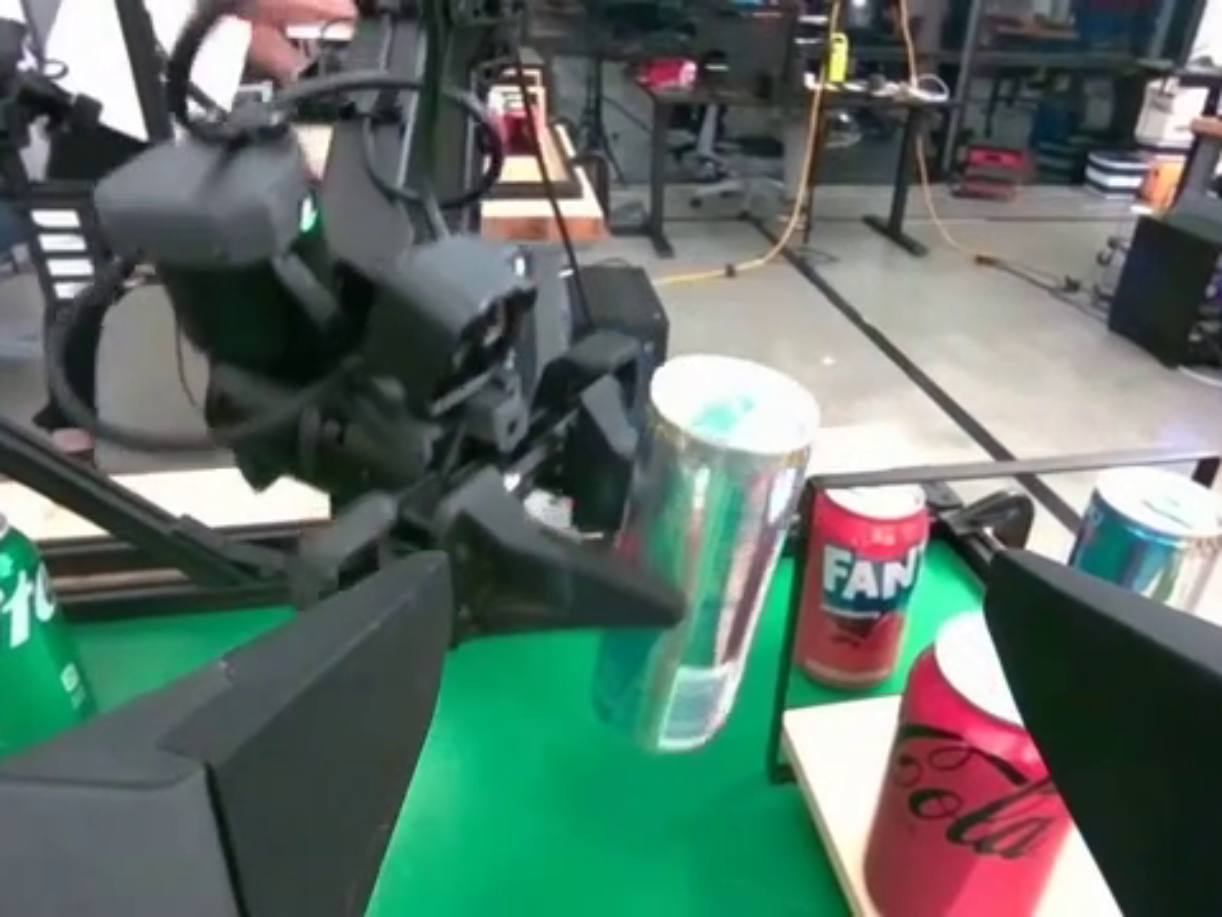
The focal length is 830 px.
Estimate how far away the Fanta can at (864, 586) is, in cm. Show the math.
True span ≈ 6.1 cm
Endpoints: (802, 580), (913, 591)
Span in the image = sqrt((913 - 802)^2 + (591 - 580)^2) = 112 px
Depth = focal length * true span / span in the image = 830 * 6.1 / 112 = 45.2 cm
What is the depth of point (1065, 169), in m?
5.088
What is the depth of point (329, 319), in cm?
30.0
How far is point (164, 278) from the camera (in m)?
0.272
